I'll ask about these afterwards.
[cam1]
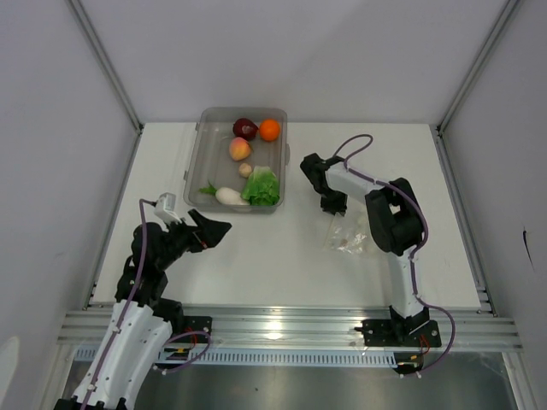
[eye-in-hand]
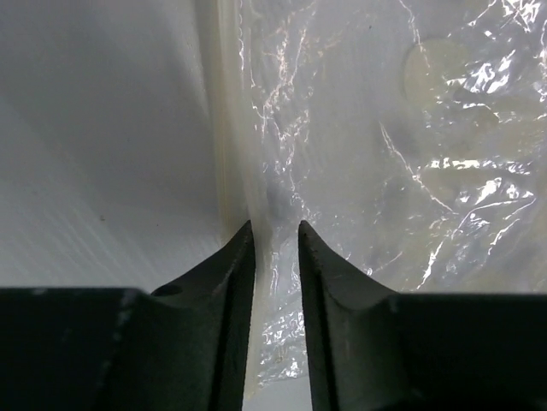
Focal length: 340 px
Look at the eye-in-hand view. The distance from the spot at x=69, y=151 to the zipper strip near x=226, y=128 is 6 centimetres.
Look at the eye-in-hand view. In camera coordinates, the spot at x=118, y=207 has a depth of 14 centimetres.
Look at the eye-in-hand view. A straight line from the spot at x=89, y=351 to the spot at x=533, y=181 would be 23 centimetres long.
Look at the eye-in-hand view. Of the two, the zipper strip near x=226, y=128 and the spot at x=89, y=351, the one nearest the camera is the spot at x=89, y=351.
